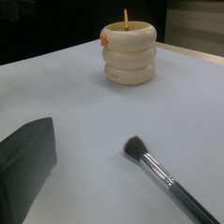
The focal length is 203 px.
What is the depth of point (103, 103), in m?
0.340
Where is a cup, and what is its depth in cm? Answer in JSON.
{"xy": [129, 52], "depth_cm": 34.7}
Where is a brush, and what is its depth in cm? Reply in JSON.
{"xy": [167, 179], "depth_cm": 19.6}
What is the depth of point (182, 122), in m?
0.286
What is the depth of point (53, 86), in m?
0.404
